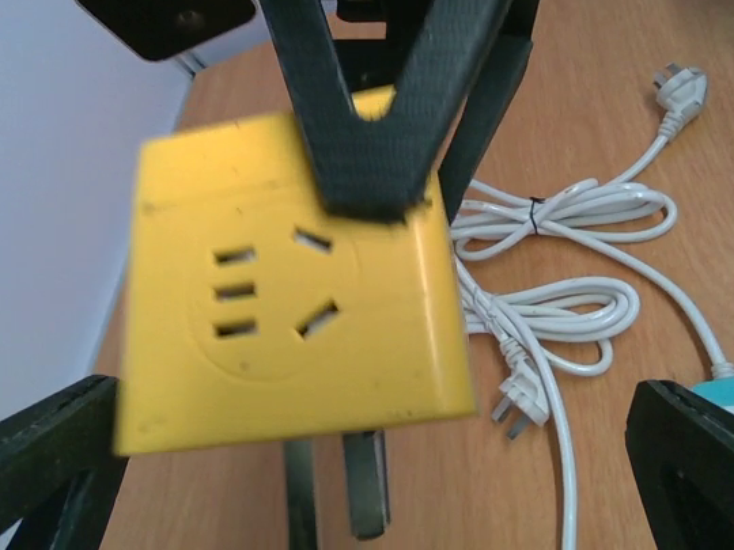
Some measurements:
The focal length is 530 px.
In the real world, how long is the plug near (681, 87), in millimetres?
46 millimetres

